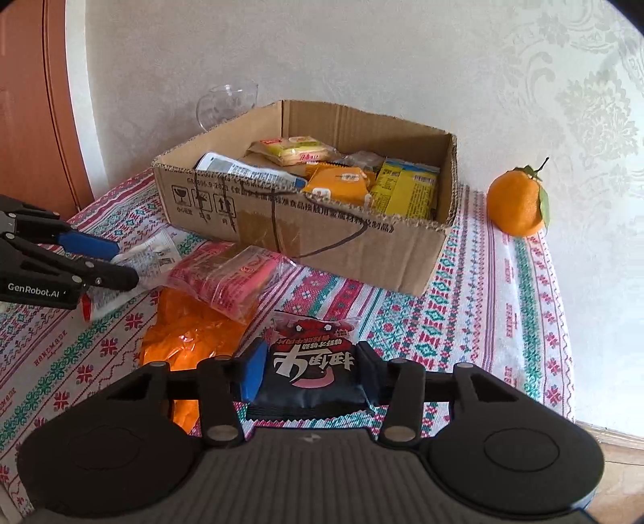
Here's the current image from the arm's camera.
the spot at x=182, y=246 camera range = 0.260 m
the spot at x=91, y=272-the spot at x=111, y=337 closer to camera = The spot at x=91, y=272
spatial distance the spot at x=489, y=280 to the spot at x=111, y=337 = 0.329 m
